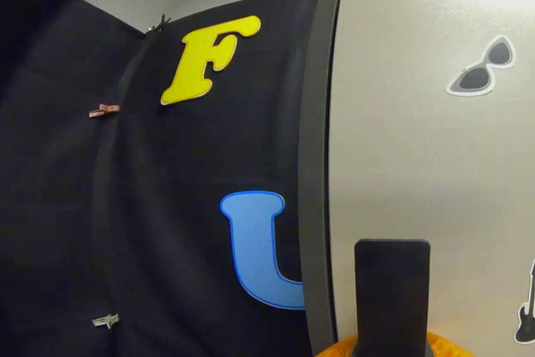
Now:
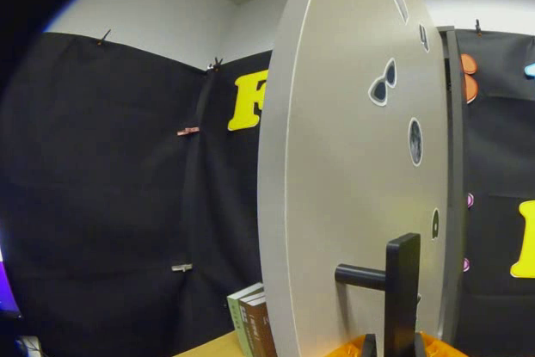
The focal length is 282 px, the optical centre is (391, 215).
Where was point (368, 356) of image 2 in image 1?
on the gripper
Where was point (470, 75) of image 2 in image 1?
hidden
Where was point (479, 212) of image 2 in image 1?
hidden
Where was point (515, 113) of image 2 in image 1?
hidden
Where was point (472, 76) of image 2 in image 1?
hidden
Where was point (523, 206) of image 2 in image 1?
hidden
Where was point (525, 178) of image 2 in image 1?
hidden
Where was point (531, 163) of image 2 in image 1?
hidden
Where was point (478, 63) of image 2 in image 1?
hidden
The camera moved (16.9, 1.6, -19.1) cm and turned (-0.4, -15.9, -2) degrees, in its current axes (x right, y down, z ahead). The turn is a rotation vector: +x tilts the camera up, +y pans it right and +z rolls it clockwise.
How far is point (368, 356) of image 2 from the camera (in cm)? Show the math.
In image 1: it moves with the camera, so can't triangulate
Estimated depth ≈ 11.5 cm
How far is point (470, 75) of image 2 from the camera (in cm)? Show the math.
In image 1: hidden, so can't triangulate
Estimated depth ≈ 80.3 cm
